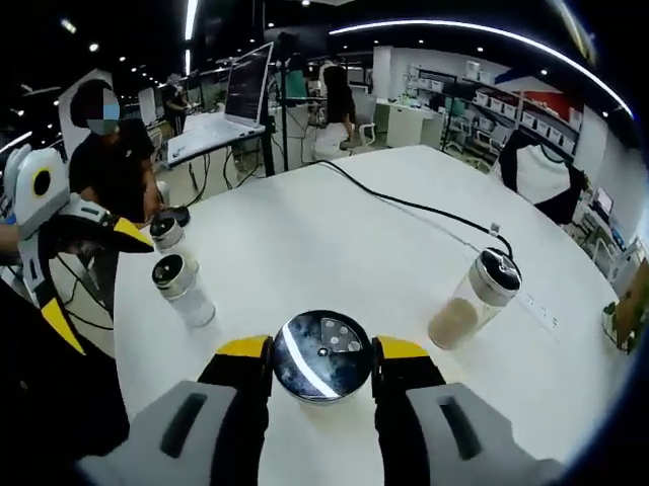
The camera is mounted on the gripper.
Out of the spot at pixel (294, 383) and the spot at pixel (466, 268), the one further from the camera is the spot at pixel (466, 268).
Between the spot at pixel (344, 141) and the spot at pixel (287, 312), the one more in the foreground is the spot at pixel (287, 312).
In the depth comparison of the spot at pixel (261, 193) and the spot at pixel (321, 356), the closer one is the spot at pixel (321, 356).
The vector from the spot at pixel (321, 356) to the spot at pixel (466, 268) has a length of 31.5cm.
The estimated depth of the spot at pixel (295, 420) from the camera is 15.1cm.
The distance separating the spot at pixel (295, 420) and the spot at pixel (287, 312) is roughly 13.0cm.
